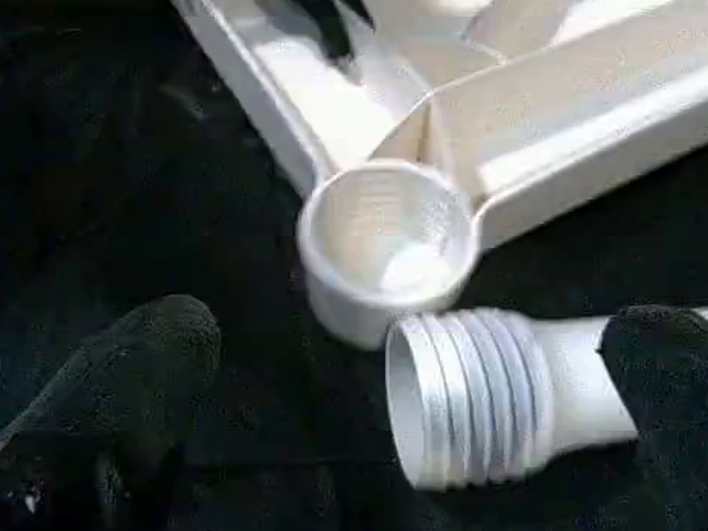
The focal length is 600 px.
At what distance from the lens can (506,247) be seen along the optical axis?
0.243 m

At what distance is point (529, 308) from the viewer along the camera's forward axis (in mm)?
226

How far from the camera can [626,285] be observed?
233 mm

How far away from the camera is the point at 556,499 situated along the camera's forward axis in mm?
191

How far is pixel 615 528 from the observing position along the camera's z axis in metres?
0.187

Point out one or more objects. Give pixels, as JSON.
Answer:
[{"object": "corner socket", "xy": [384, 241]}]
